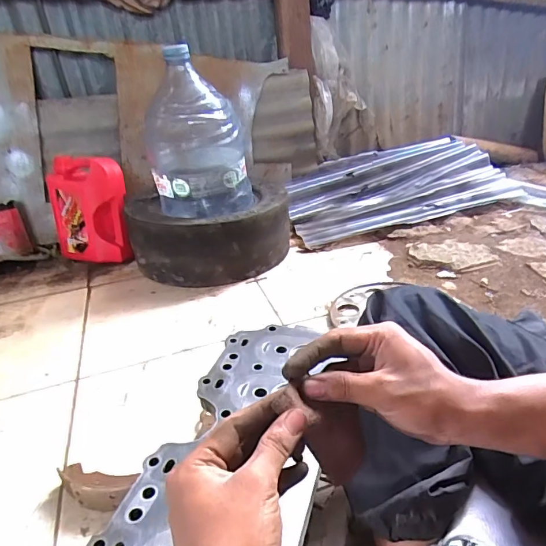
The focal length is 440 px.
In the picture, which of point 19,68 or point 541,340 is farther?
point 19,68

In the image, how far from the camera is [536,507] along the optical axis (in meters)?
0.38

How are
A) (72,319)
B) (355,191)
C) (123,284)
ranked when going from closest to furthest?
(72,319), (123,284), (355,191)

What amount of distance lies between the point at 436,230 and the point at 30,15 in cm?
127.1

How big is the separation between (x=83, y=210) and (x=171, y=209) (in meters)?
0.22

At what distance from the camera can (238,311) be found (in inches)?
40.23

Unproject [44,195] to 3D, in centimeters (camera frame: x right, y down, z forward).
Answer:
(-66.5, -22.6, 139.1)

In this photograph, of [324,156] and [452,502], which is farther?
[324,156]

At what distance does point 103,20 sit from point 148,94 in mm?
235

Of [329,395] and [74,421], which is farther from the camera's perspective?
[74,421]

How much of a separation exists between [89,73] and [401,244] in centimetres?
103.5

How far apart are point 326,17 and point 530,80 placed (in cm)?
107.8

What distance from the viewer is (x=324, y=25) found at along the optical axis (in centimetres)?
150.0

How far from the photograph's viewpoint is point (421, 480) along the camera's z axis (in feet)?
1.34

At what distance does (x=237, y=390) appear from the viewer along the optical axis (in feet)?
1.84

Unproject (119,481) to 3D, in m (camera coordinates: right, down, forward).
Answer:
(-0.197, 0.273, 0.603)

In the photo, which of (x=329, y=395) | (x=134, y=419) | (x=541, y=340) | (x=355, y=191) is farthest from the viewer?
(x=355, y=191)

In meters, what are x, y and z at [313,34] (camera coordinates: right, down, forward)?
(0.141, -0.788, 1.473)

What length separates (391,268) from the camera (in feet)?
3.85

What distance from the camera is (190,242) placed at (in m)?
1.08

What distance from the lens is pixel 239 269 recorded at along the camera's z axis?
1145 millimetres

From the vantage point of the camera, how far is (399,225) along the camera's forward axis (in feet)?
4.50

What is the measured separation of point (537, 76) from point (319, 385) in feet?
7.23
